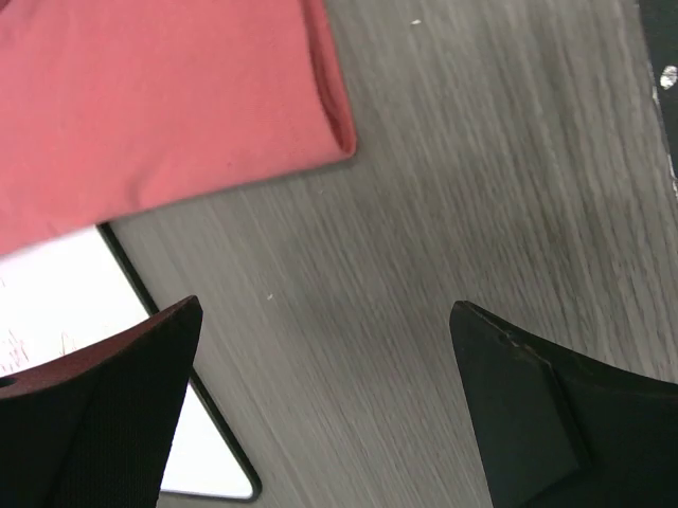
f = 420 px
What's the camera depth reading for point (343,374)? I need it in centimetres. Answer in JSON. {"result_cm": 21.8}
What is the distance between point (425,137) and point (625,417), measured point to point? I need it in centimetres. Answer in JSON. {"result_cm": 11.3}
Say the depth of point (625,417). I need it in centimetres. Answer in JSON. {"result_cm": 6.4}
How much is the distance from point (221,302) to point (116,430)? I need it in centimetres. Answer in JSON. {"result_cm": 15.0}
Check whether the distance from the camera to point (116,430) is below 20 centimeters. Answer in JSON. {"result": true}
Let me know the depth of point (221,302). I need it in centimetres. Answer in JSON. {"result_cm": 23.9}
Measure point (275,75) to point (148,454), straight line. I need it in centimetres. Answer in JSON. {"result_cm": 13.9}
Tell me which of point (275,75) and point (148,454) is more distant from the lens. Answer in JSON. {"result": "point (275,75)"}
